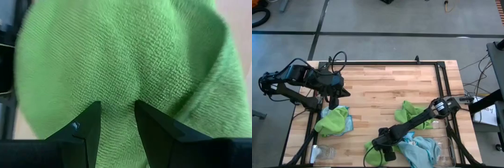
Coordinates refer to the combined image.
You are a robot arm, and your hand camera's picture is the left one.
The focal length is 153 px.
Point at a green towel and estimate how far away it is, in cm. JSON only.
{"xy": [117, 60], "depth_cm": 9.9}
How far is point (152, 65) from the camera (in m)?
0.094
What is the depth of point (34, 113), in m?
0.123
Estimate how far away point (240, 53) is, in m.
0.111
